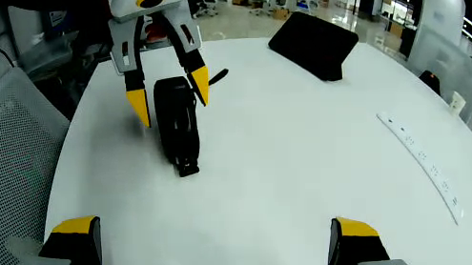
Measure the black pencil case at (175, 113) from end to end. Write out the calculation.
True size: about 11.4 cm
Edge pixels: (173, 78), (181, 176)
Size in pixels = sqrt((181 - 173)^2 + (176 - 78)^2) = 98 px
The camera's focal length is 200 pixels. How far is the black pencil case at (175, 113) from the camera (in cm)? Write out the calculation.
Depth = focal length * true size / size in pixels = 200 * 11.4 / 98 = 23.3 cm
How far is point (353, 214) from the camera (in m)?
0.176
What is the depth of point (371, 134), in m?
0.265
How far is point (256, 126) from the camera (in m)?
0.284
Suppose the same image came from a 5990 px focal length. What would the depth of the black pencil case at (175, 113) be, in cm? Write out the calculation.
Depth = focal length * true size / size in pixels = 5990 * 11.4 / 98 = 696.8 cm
